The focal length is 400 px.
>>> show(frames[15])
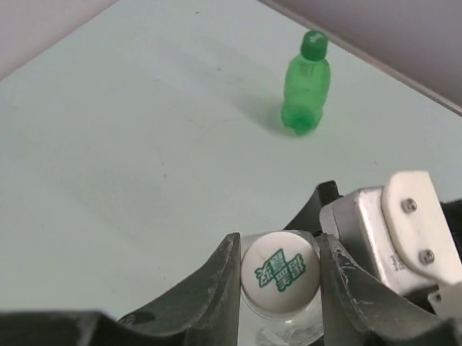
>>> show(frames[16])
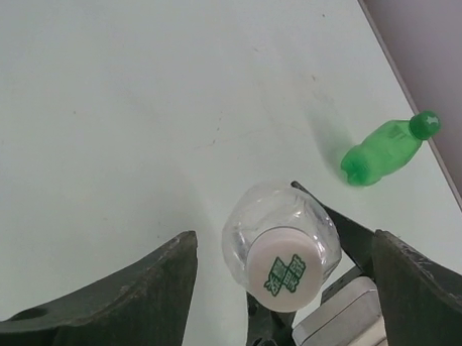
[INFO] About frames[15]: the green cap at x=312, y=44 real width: 3.0 cm
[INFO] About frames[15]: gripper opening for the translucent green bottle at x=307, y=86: 6.0 cm
